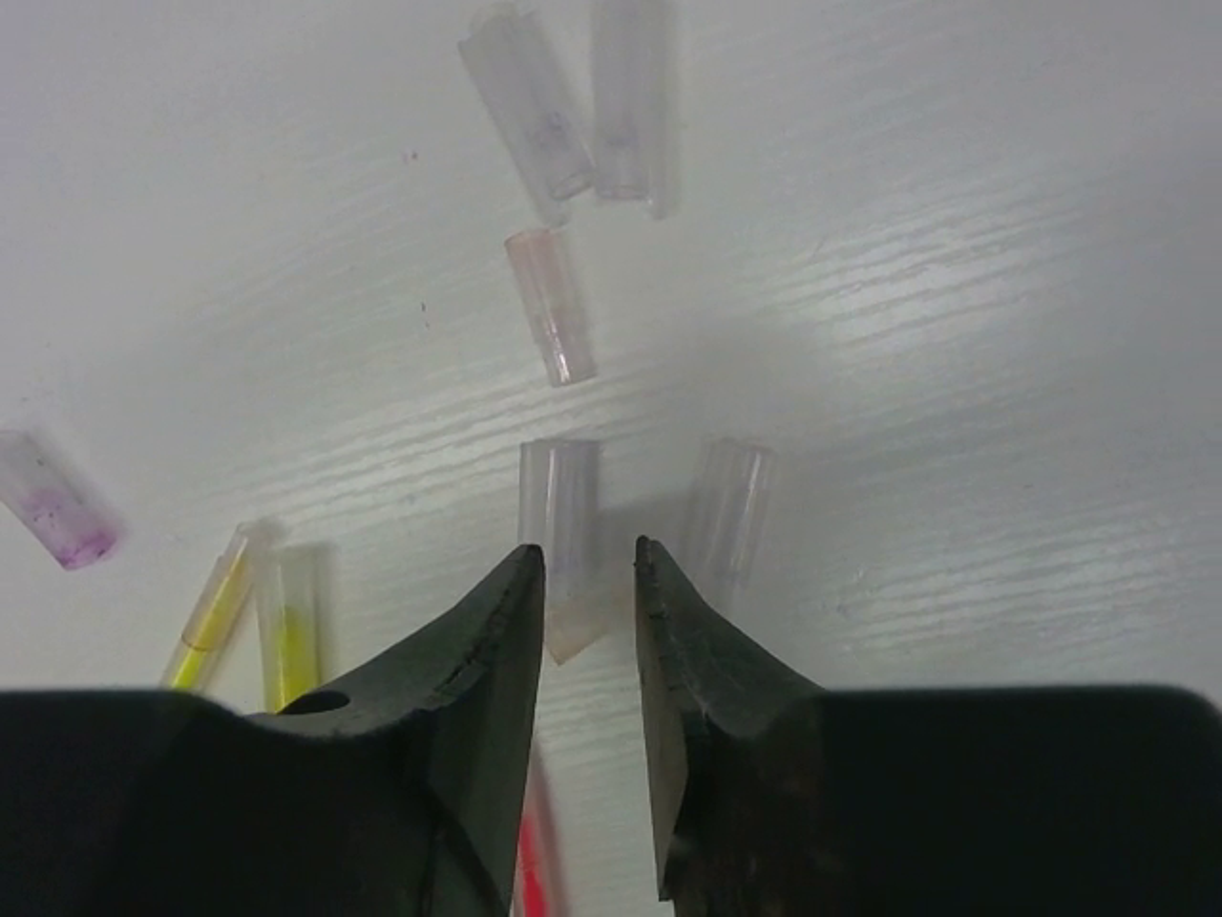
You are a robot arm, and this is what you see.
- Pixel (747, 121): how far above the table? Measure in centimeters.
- 0.0 centimeters
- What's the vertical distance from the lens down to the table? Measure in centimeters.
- 16.3 centimeters
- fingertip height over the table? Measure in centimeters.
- 2.0 centimeters
